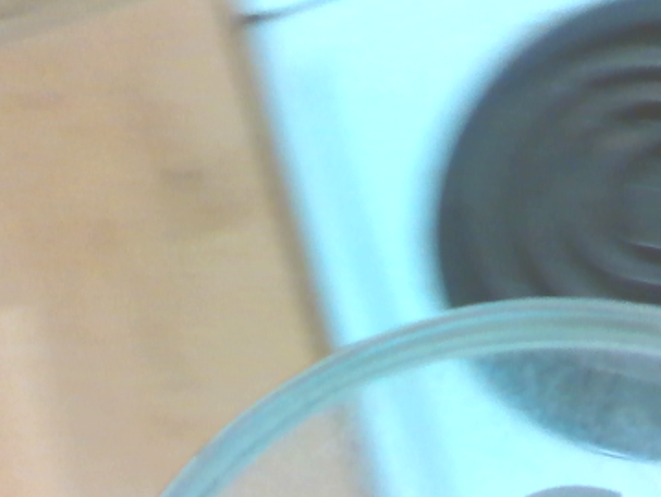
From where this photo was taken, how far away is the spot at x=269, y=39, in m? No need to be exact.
It's roughly 0.44 m from the lens.
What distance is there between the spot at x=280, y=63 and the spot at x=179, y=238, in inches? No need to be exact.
Approximately 3 in.
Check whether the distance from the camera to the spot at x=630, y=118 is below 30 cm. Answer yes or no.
No.
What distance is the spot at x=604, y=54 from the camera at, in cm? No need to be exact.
42 cm or so.
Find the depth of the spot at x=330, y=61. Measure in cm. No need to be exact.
Roughly 44 cm.
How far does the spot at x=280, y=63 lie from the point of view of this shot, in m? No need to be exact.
Estimated at 0.44 m.
